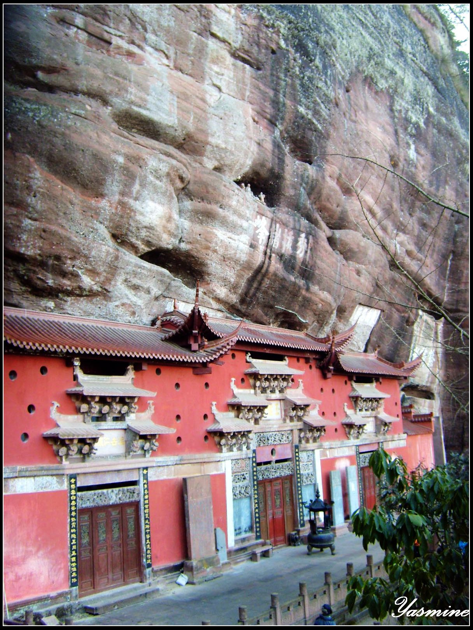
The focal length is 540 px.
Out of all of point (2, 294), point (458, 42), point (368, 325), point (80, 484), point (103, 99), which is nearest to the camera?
point (2, 294)

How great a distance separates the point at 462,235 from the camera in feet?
93.1

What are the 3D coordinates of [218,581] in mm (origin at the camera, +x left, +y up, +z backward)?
(412, -6079, -12227)

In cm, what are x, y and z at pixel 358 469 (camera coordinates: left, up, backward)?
(-444, -565, -1955)

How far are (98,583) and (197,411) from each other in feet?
15.0

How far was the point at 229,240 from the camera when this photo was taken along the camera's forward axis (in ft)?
55.2

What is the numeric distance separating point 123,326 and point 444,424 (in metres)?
21.2

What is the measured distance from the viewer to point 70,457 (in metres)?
10.8

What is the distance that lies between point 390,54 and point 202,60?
13609mm

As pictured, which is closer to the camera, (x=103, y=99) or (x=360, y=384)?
(x=103, y=99)

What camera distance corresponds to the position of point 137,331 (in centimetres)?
1354

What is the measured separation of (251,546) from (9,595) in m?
6.76

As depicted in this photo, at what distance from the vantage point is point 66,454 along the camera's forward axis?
1062 centimetres

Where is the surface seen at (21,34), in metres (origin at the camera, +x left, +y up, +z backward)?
(5.24, 6.86, -13.11)

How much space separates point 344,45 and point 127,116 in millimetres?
12799

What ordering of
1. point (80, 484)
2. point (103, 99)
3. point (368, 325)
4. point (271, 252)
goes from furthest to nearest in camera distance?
point (368, 325)
point (271, 252)
point (103, 99)
point (80, 484)

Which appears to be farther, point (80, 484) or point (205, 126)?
point (205, 126)

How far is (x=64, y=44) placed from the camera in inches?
536

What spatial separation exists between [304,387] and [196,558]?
7.04 m

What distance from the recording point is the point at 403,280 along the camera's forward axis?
2506cm

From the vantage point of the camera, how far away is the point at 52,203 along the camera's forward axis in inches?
507

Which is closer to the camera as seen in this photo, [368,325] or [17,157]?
[17,157]

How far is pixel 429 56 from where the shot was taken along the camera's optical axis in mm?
29891
